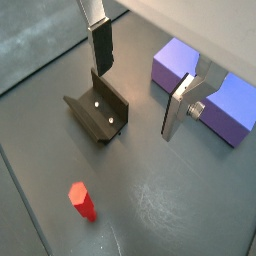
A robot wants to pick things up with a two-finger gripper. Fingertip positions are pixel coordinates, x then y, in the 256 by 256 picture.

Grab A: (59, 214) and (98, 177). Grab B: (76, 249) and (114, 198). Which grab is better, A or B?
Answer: A

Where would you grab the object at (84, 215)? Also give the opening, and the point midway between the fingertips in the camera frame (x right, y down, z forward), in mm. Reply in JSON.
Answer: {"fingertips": [[70, 217], [95, 188]], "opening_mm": 42, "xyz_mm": [-58, 78, 216]}

